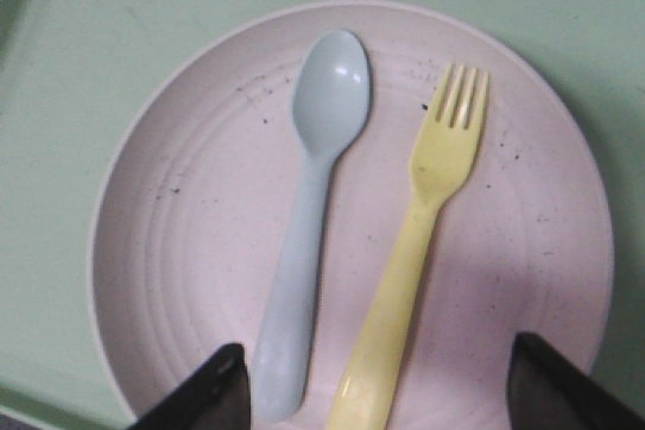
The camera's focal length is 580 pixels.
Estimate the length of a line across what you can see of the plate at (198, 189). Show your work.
Real size ≈ 19.4 cm
Edges: (92, 260), (612, 260)
Apparent size = 612 - 92 = 520 px
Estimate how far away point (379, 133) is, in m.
0.25
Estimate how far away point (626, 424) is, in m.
0.08
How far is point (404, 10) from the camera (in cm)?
23.4
